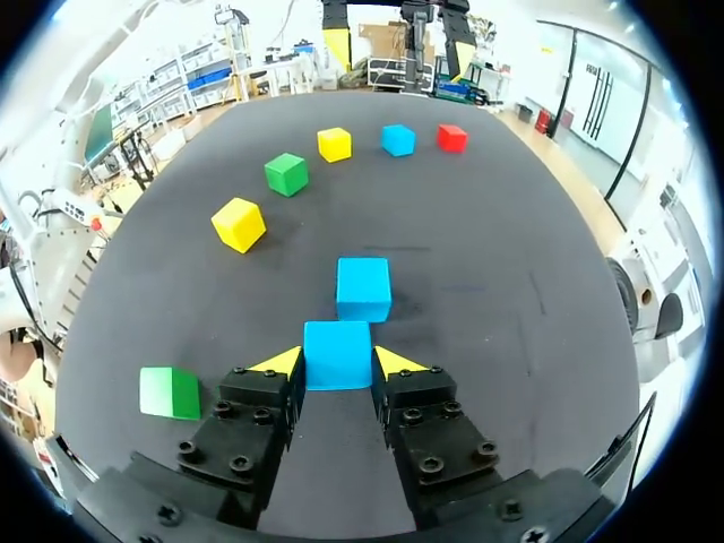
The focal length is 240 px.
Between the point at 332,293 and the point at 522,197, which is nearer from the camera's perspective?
the point at 332,293

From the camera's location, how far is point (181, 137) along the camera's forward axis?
6.995 ft

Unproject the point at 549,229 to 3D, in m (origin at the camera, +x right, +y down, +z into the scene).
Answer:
(0.234, -0.039, 0.199)

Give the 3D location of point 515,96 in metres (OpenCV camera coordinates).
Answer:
(3.128, -3.067, 2.737)

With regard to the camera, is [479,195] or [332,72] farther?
[332,72]

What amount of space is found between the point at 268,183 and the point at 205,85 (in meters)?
4.714

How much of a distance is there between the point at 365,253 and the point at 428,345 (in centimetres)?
8.3

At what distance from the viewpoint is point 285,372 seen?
2.96 inches

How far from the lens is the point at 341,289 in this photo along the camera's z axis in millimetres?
132

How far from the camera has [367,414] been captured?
0.380 ft

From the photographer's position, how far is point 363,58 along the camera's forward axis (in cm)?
271.0

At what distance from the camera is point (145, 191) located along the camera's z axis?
26.9 centimetres

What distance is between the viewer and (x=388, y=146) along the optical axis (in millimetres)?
272

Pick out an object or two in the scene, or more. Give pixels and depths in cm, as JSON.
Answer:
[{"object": "free blue cube", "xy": [364, 287], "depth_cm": 13.2}, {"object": "held blue cube", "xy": [336, 348], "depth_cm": 9.8}]

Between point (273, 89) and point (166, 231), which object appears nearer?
point (166, 231)

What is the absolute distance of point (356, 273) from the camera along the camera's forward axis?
0.137m

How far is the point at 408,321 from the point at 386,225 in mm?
87

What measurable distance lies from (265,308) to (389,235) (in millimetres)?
112
